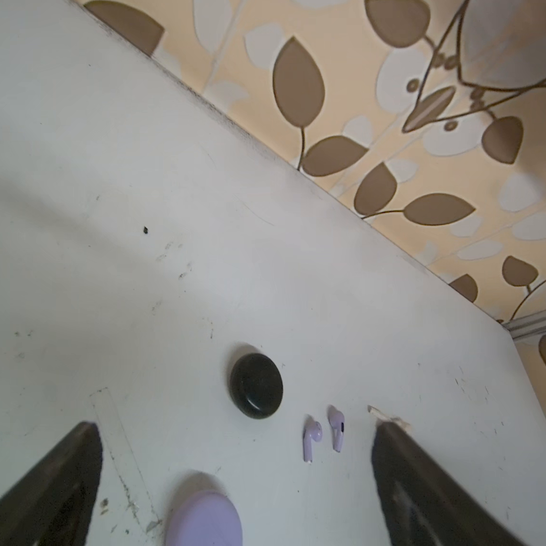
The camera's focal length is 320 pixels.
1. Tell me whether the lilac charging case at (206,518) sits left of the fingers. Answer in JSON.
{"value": true}
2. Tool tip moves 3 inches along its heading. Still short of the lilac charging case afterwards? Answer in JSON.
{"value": false}
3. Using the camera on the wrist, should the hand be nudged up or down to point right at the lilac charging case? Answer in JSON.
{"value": "down"}
